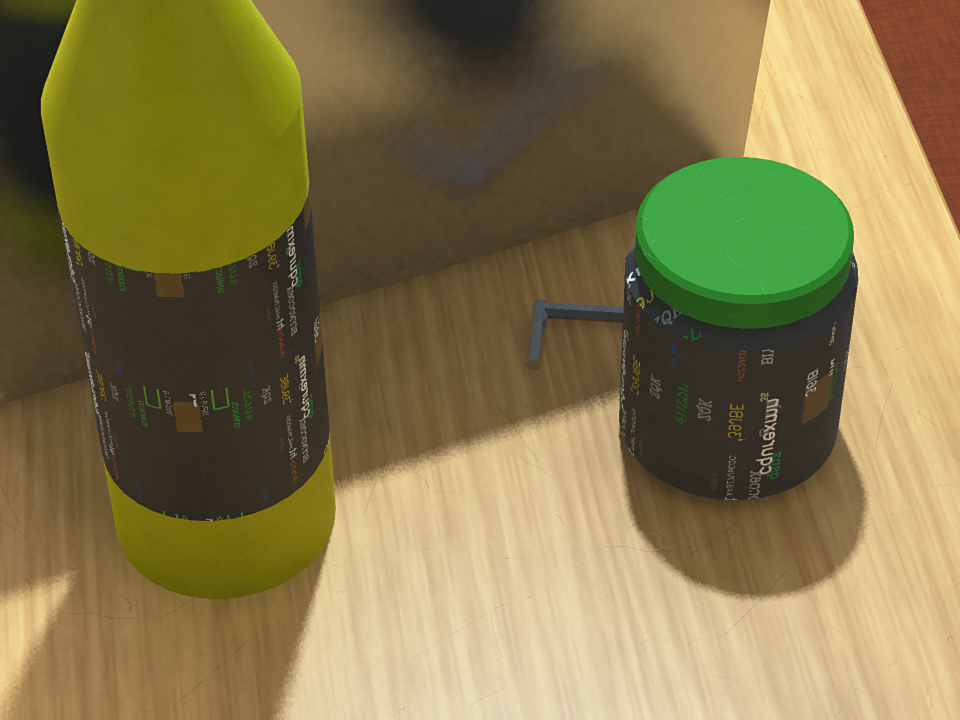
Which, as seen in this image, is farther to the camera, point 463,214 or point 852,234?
point 463,214

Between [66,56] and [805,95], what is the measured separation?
0.399 metres

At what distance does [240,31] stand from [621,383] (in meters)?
0.225

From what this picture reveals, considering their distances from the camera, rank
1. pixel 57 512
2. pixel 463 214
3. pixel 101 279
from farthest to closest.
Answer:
1. pixel 463 214
2. pixel 57 512
3. pixel 101 279

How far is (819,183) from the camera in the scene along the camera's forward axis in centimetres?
81.8

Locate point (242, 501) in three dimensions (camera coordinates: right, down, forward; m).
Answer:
(-0.076, 0.046, 0.790)

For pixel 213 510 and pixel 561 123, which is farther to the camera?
pixel 561 123

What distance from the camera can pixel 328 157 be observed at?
85.7 cm

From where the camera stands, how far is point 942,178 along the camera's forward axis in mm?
1982

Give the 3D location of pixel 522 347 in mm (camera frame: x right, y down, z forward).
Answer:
(16, -5, 905)

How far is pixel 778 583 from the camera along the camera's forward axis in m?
0.825

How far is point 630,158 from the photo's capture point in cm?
92.8

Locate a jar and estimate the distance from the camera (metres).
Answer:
(736, 327), 0.788 metres

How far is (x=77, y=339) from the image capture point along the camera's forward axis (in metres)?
0.875

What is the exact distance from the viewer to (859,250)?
93.9 centimetres

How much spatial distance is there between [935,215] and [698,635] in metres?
0.230

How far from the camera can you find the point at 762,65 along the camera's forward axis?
3.344ft

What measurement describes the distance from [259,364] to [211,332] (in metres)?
0.024
